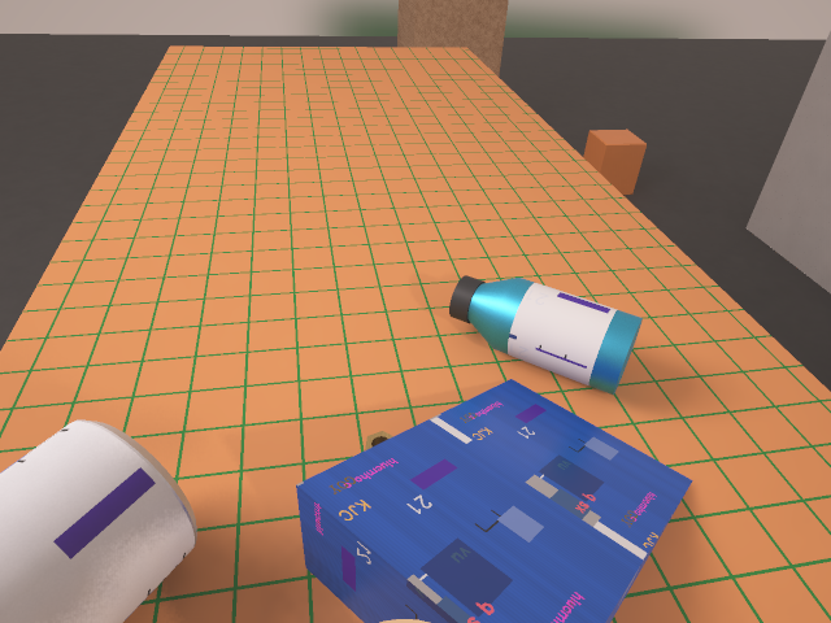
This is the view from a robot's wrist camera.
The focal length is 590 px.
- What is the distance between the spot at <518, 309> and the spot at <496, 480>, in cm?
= 12
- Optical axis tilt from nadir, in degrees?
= 53
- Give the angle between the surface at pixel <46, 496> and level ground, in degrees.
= 10
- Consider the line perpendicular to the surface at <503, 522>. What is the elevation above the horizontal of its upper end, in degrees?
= 71
